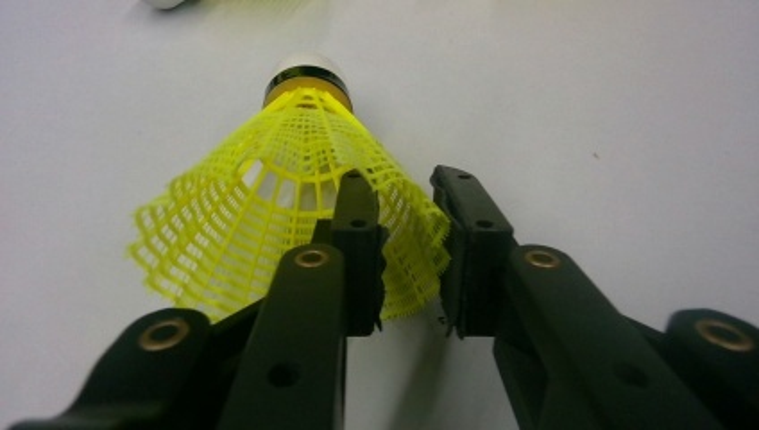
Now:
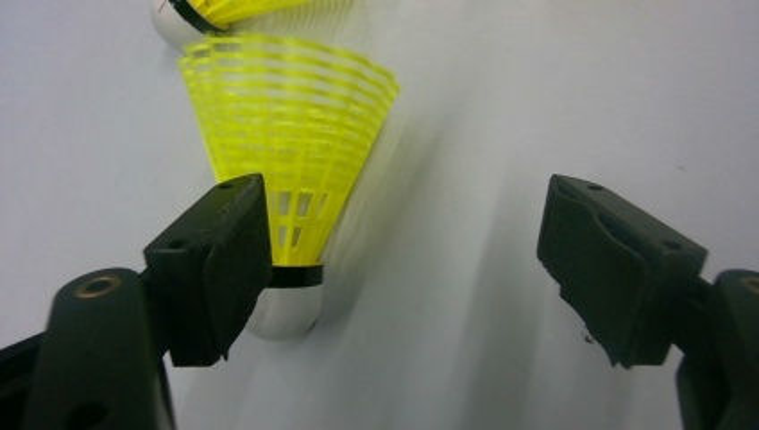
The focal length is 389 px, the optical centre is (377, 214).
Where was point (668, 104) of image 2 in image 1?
[596, 103]
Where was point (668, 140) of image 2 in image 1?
[592, 133]
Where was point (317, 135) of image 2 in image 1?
moved
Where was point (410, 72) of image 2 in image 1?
[358, 49]
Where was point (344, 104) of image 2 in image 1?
moved
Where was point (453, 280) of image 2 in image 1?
hidden
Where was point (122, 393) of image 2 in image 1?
on the gripper
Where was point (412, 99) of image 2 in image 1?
[354, 71]
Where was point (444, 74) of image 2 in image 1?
[390, 54]
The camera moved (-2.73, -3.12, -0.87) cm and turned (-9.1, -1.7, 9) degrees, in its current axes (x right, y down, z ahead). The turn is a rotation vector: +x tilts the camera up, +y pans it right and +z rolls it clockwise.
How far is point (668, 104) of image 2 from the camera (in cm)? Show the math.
Match in image 1: (596, 103)
Lens distortion: small
Corrected for the turn = (596, 103) rotated by (9.1, 1.7, -9) degrees = (600, -8)
Shift in y = -8 - 104 = -112 px
Pixels from centre = -8 - 214 = -222 px
Depth = (focal length * move down - pixels from centre * move ahead) / shift = (389 * (-3.12) - (-222) * (-0.87)) / (-112) = (-1213.68 - 193.14) / (-112) = -1406.82 / (-112) = 12.6 cm
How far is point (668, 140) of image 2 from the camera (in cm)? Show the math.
Match in image 1: (592, 133)
Lens distortion: small
Corrected for the turn = (592, 133) rotated by (9.1, 1.7, -9) degrees = (598, 27)
Shift in y = 27 - 140 = -113 px
Pixels from centre = 27 - 214 = -187 px
Depth = (focal length * move down - pixels from centre * move ahead) / shift = (389 * (-3.12) - (-187) * (-0.87)) / (-113) = (-1213.68 - 162.69) / (-113) = -1376.37 / (-113) = 12.2 cm
